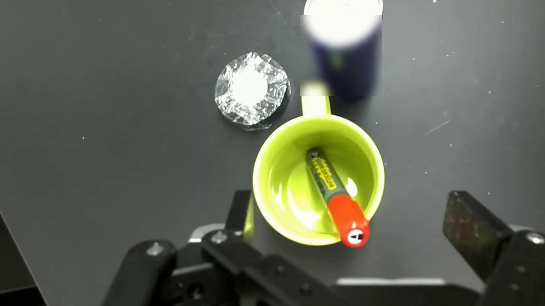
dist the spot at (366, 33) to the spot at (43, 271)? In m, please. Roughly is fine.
0.39 m
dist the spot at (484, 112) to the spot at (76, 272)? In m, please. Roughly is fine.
0.42 m
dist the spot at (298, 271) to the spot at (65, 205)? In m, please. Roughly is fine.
0.38 m
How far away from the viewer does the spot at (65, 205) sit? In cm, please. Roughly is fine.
39 cm
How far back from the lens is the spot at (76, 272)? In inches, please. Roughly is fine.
15 in
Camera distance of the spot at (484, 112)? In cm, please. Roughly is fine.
31 cm
